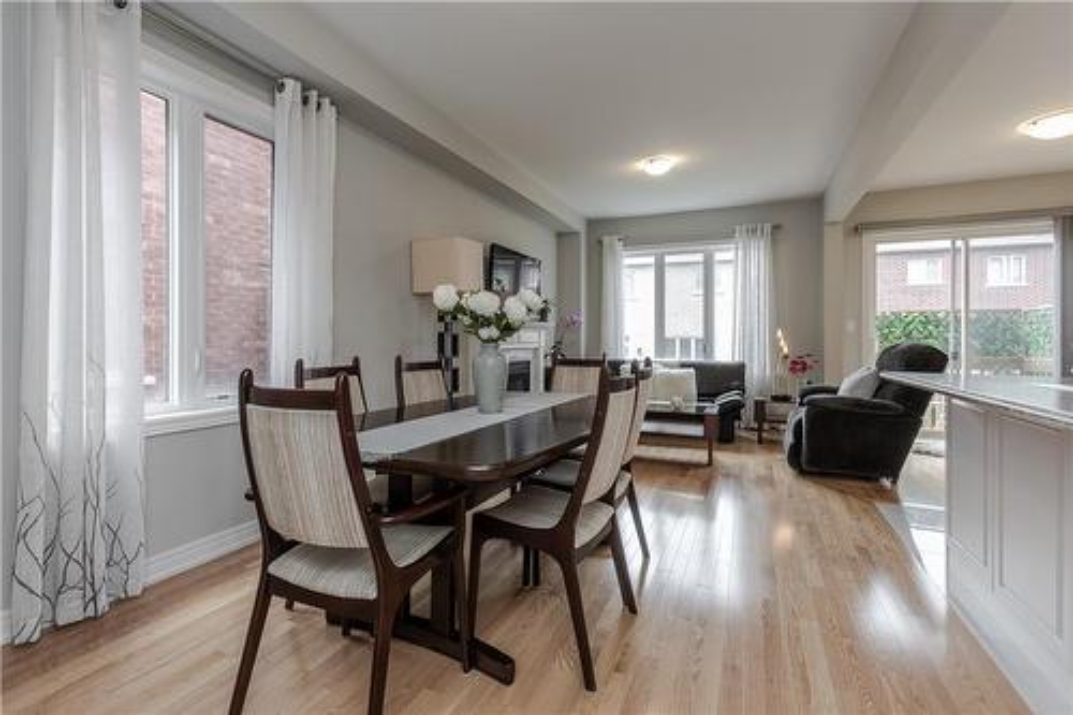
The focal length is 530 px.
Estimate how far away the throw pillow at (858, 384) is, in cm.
414.8
